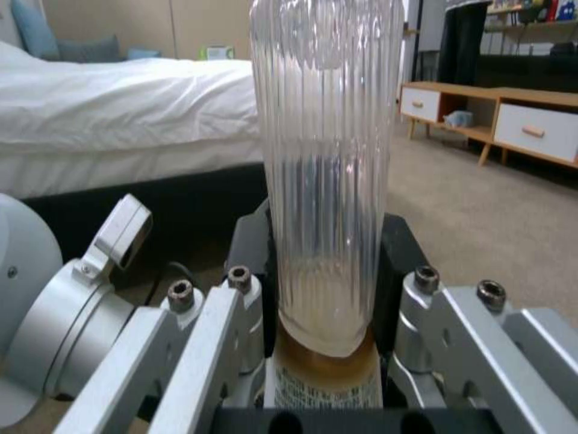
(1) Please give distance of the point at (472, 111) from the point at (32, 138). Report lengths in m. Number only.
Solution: 2.700
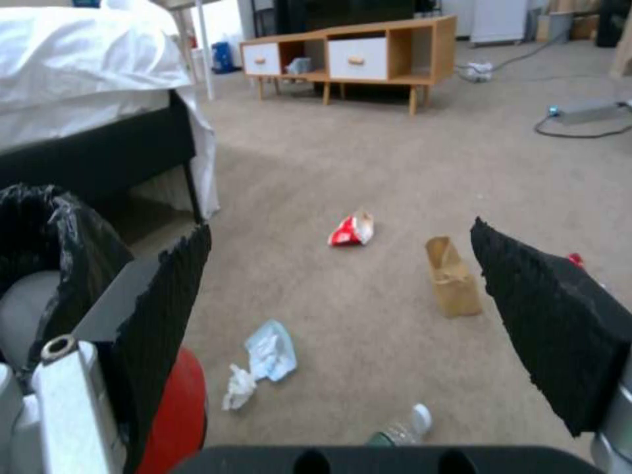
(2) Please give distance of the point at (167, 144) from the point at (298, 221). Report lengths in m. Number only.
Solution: 0.475
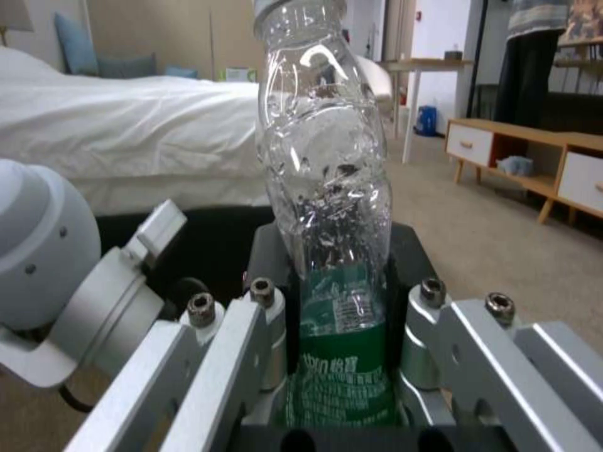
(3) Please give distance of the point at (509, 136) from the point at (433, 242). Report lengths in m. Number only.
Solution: 1.034
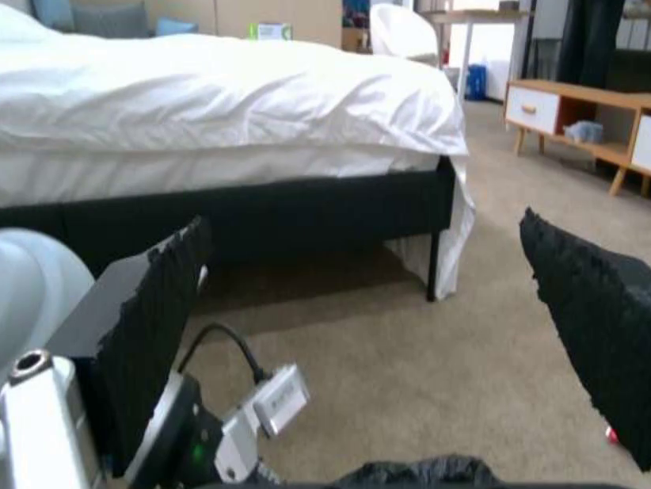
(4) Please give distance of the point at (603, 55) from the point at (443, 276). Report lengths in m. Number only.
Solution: 2.292
